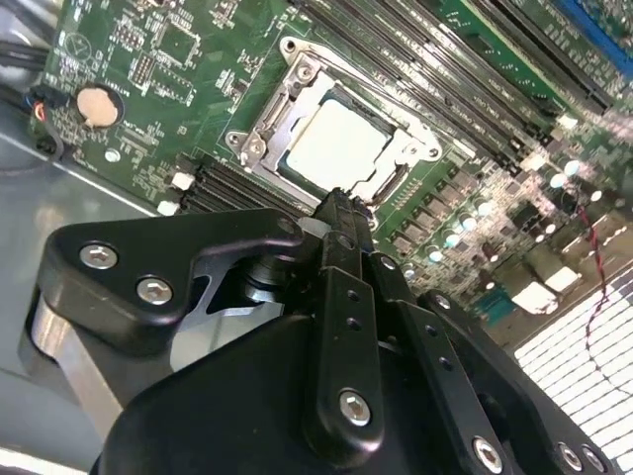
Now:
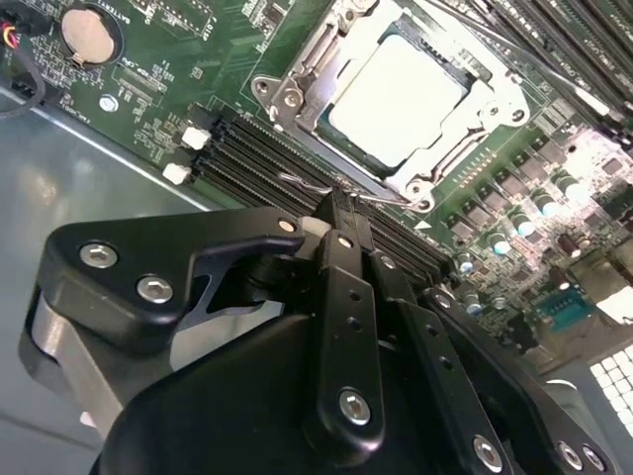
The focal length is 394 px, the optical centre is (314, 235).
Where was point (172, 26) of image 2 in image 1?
[162, 97]
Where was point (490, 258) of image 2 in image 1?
[429, 266]
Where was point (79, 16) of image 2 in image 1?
[91, 93]
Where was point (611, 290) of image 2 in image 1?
[522, 287]
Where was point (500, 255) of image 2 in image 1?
[437, 263]
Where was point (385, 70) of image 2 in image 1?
[326, 124]
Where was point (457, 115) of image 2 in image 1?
[386, 155]
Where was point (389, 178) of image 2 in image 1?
hidden
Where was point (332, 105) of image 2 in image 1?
[289, 151]
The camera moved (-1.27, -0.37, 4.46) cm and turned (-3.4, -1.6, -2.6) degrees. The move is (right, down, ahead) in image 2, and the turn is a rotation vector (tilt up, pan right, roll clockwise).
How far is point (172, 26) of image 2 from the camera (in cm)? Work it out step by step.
Match in image 1: (162, 97)
Lens distortion: small
With the camera's turn undone = (162, 97) rotated by (3.4, 1.6, 2.6) degrees = (178, 65)
Shift in y = 65 - 26 = 39 px
Pixels from centre = 65 - 235 = -170 px
Depth = (focal length × move down - pixels from centre × move ahead) / shift = (394 × (-0.37) - (-170) × 4.46) / 39 = (-145.78 - (-758.2)) / 39 = 612.42 / 39 = 15.7 cm
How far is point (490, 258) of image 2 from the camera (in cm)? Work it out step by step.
Match in image 1: (429, 266)
Lens distortion: small
With the camera's turn undone = (429, 266) rotated by (3.4, 1.6, 2.6) degrees = (440, 248)
Shift in x = 440 - 490 = -50 px
Pixels from centre = 440 - 314 = 126 px
Depth = (focal length × move right - pixels from centre × move ahead) / shift = (394 × (-1.27) - 126 × 4.46) / (-50) = (-500.38 - 561.96) / (-50) = -1062.34 / (-50) = 21.2 cm
